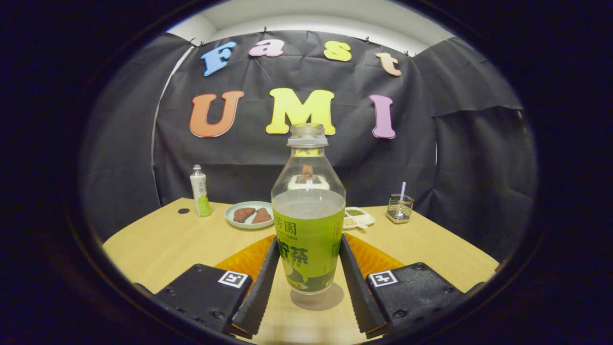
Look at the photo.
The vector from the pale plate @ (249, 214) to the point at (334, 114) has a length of 663 mm.
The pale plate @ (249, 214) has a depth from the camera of 526 mm.
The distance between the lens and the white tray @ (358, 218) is 518 mm.
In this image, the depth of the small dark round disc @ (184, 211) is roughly 480 mm.
